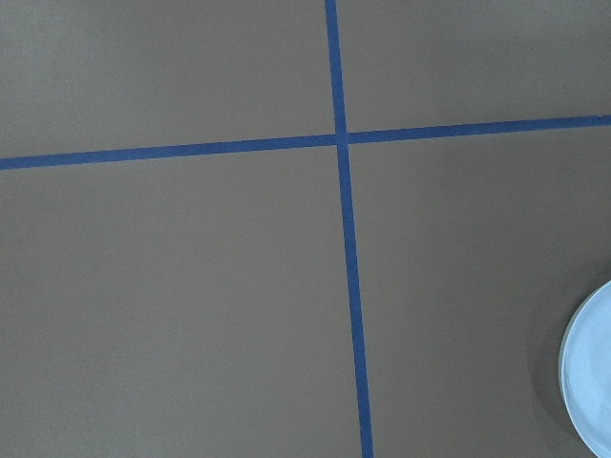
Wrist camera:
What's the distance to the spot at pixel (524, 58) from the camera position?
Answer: Approx. 39 cm.
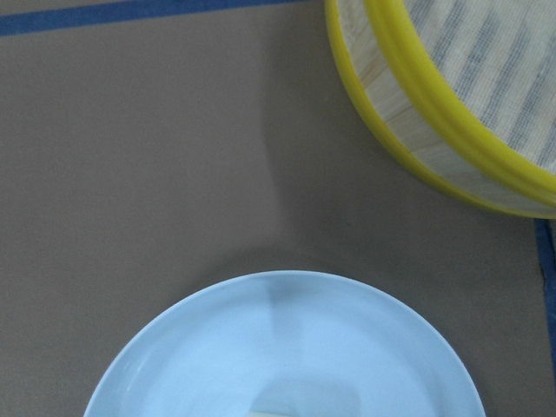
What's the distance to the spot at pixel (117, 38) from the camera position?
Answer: Approx. 18 cm.
